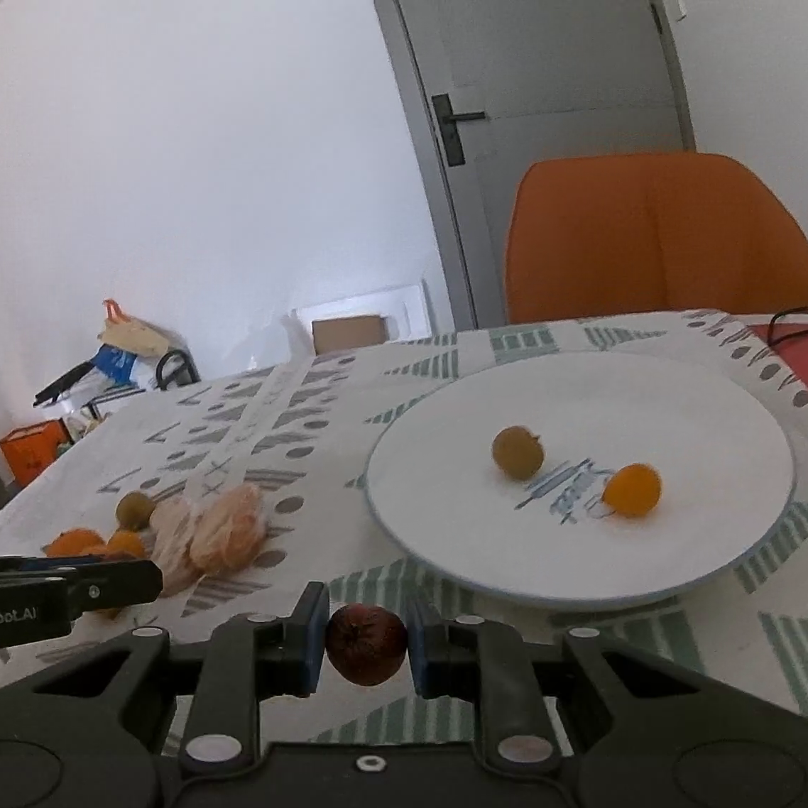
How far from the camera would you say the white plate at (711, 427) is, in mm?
I'd say 232 millimetres.
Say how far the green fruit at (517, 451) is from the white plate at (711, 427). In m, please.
Around 0.106 metres.
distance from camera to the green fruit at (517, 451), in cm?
26.7 centimetres from the camera.
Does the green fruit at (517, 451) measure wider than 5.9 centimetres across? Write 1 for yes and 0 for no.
0
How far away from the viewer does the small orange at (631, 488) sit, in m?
I'd estimate 0.219 metres.
